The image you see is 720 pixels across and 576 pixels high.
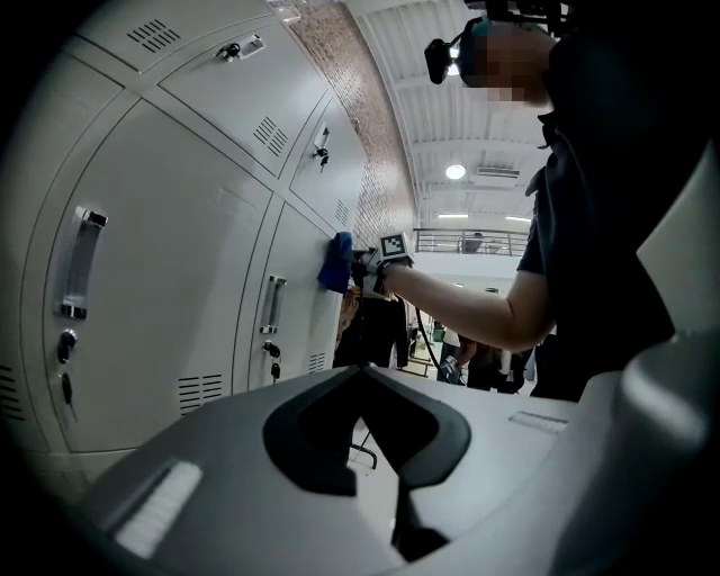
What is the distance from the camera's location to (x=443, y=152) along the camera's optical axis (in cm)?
351.5

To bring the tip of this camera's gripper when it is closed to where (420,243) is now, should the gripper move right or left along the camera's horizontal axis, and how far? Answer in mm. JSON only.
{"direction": "right", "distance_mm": 2060}

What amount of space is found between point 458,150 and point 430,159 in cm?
79.2

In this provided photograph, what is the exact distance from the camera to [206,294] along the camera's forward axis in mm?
184

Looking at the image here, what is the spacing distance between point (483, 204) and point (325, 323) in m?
6.41

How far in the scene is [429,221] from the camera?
5.69 metres

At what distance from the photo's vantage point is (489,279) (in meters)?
4.54

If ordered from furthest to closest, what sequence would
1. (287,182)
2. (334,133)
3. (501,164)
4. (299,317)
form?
(501,164), (334,133), (299,317), (287,182)

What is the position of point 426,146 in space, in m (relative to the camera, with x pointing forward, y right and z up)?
(3.509, 1.720, 3.638)

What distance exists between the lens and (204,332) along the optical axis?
180 mm

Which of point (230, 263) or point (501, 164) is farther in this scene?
point (501, 164)

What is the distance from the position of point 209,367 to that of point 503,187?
6.45 m

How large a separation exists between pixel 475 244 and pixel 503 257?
3.304ft

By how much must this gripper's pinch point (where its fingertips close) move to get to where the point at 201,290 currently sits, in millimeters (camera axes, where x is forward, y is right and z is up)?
(68, -219, 48)

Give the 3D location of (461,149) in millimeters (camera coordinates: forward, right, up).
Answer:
(3267, 2598, 3544)

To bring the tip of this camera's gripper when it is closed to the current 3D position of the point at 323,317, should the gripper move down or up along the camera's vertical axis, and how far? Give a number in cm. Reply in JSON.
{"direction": "down", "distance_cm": 3.1}

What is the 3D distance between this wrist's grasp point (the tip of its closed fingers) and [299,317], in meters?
0.29

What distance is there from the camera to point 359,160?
1.924ft

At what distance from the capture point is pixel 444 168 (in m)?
3.94

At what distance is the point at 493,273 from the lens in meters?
4.51

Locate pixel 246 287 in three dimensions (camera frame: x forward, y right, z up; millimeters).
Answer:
(243, -182, -1)

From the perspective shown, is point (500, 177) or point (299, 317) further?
point (500, 177)

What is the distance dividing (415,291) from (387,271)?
0.263ft

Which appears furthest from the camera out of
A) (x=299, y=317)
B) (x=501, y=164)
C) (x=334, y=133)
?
(x=501, y=164)

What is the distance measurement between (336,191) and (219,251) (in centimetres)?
37.4

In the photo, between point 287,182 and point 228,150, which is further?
point 287,182

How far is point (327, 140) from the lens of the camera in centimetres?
39.2
